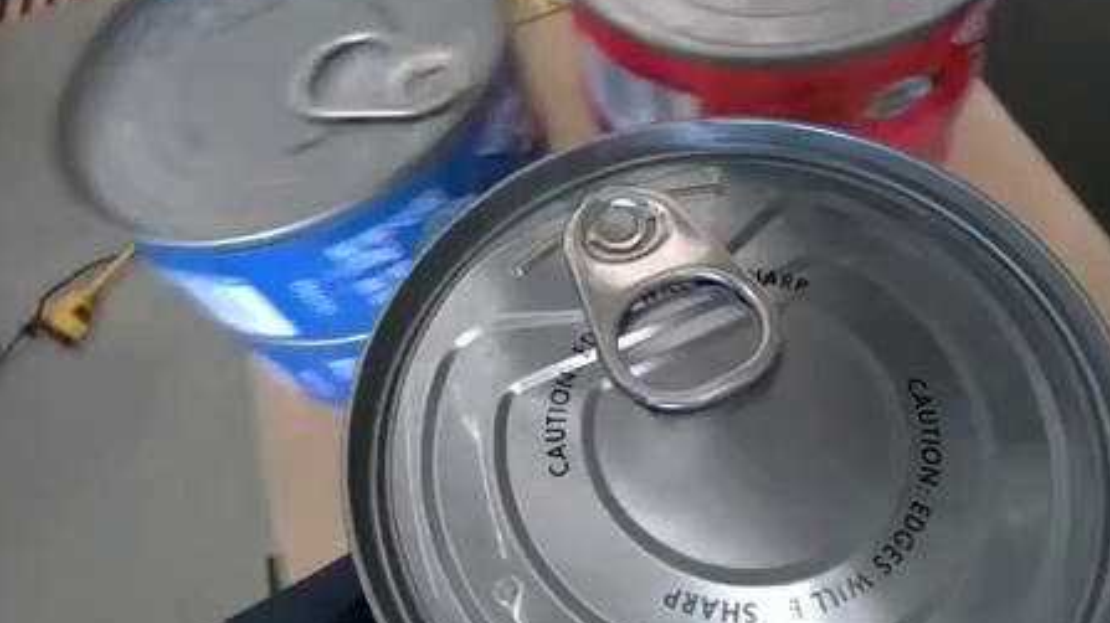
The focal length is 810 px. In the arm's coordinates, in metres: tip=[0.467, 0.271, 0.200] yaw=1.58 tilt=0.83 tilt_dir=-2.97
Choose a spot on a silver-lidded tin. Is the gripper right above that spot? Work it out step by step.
Silver-lidded tin: pixel (751, 462)
Where the gripper would land: (731, 557)
Gap right in the image ≈ 0.005 m
Gap up in the image ≈ -0.001 m
Image right, in the arm's axes = (cos(yaw), sin(yaw)) = (cos(1.58), sin(1.58)) = (-0.009, 1.000)
Image up, in the arm's axes = (-sin(yaw), cos(yaw)) = (-1.000, -0.009)
Move = gap right · image right + gap up · image up = 0.005 · (-0.009, 1.000) + (-0.001) · (-1.000, -0.009) = (0.001, 0.005) m
New position = tip + move = (0.467, 0.271) + (0.001, 0.005) = (0.468, 0.276) m
Distance to move = √(0.001² + 0.005²) = 0.005 m
Lined up (within 0.02 m)? 0.005 < 0.02, so yes
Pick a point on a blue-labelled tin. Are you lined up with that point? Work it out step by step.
Blue-labelled tin: pixel (281, 137)
Where the gripper would land: (731, 557)
Gap right in the image ≈ -0.070 m
Gap up in the image ≈ 0.071 m
Image right, in the arm's axes = (cos(yaw), sin(yaw)) = (cos(1.58), sin(1.58)) = (-0.009, 1.000)
Image up, in the arm's axes = (-sin(yaw), cos(yaw)) = (-1.000, -0.009)
Move = gap right · image right + gap up · image up = -0.070 · (-0.009, 1.000) + 0.071 · (-1.000, -0.009) = (-0.070, -0.071) m
New position = tip + move = (0.467, 0.271) + (-0.070, -0.071) = (0.397, 0.200) m
Distance to move = √((-0.070)² + (-0.071)²) = 0.100 m
Lined up (within 0.02 m)? 0.100 ≥ 0.02, so no
